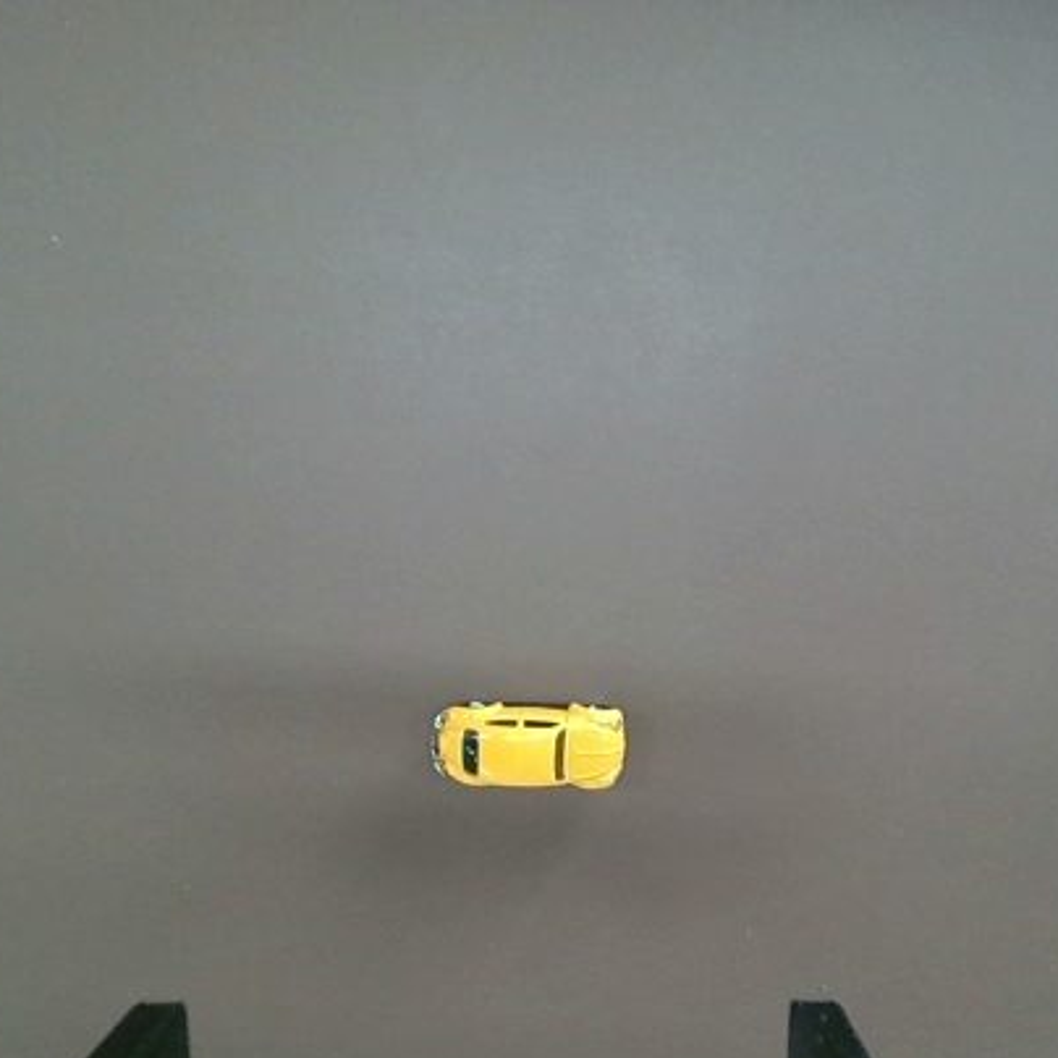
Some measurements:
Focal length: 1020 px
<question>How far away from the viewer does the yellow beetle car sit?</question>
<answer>56.1 cm.</answer>
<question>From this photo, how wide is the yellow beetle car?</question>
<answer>4.7 cm.</answer>
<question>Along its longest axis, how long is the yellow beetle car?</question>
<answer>10.8 cm.</answer>
